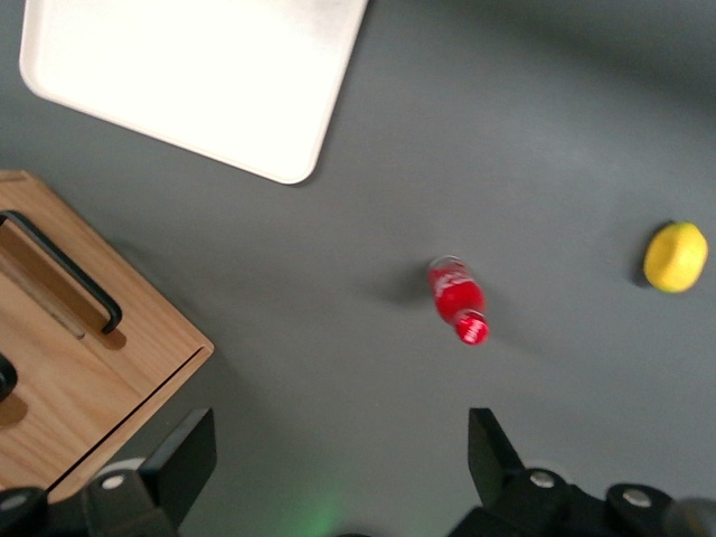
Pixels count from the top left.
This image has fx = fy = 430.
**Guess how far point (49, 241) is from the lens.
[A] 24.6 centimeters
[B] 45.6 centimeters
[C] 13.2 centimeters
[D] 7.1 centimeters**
B

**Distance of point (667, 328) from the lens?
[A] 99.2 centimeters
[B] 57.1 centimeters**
B

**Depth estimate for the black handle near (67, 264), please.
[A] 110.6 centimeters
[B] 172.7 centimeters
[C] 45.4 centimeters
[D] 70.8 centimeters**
C

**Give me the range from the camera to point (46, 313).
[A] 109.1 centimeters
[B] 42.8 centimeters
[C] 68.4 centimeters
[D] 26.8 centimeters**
B

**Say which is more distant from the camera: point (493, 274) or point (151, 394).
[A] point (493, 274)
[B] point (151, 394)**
A

